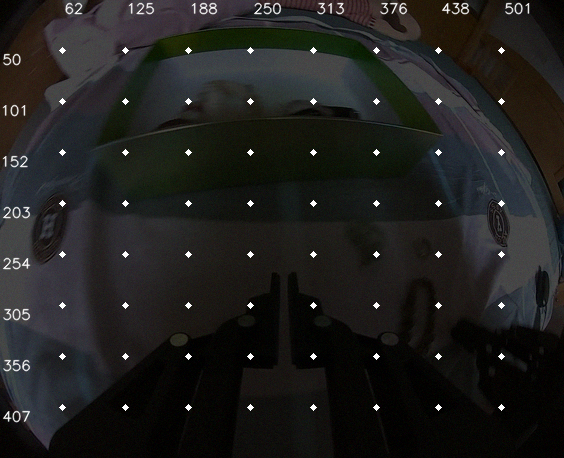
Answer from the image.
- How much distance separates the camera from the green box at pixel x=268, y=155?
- Approx. 146 millimetres.
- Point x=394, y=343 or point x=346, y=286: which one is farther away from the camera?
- Point x=346, y=286.
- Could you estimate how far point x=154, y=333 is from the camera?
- Approx. 122 millimetres.
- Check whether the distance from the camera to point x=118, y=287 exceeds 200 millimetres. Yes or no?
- No.
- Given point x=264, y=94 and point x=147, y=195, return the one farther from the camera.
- Point x=264, y=94.
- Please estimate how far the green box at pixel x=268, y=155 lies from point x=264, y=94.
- Approx. 141 millimetres.
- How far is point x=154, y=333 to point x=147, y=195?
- Approx. 110 millimetres.
